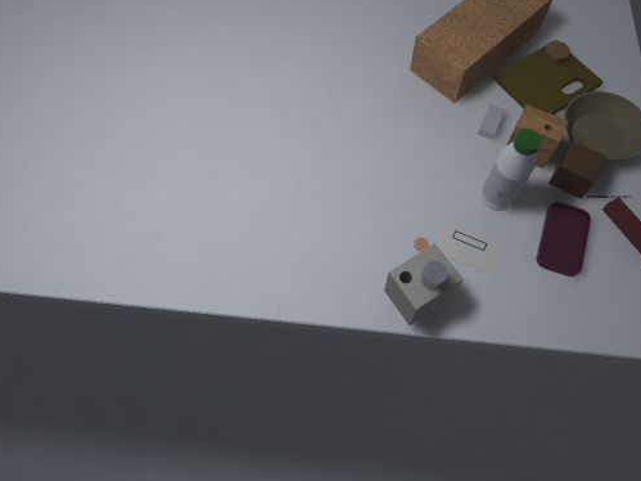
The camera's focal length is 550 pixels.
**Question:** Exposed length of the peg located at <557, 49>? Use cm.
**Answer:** 1.3

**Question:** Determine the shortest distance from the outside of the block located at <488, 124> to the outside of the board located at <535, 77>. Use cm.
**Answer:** 3.4

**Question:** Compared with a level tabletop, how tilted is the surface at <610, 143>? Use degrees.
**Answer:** 0

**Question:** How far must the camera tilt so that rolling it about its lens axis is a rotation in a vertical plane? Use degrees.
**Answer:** 66

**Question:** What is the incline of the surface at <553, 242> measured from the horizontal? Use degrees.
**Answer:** 1

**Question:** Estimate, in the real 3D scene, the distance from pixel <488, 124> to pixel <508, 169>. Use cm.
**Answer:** 16.1

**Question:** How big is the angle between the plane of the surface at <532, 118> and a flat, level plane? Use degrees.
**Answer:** 0

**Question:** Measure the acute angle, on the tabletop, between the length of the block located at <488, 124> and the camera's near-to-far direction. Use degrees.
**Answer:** 29

